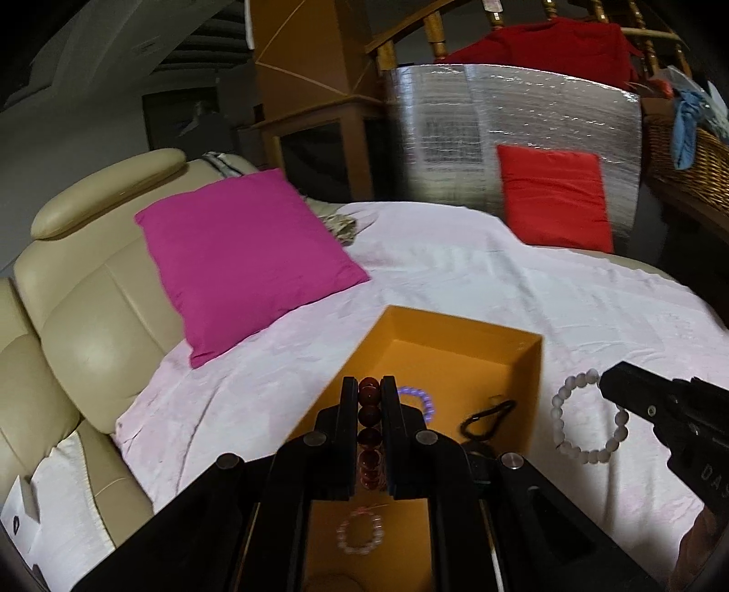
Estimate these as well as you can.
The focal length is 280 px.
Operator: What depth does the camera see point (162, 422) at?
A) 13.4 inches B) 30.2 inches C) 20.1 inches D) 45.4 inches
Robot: A
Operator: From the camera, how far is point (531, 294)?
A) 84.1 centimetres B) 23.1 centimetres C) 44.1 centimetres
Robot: C
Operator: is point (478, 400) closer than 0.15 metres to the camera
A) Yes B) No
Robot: B
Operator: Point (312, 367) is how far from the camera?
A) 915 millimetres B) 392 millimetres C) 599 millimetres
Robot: B
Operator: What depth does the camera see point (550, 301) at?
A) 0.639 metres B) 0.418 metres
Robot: B
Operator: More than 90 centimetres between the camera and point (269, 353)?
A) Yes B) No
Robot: B
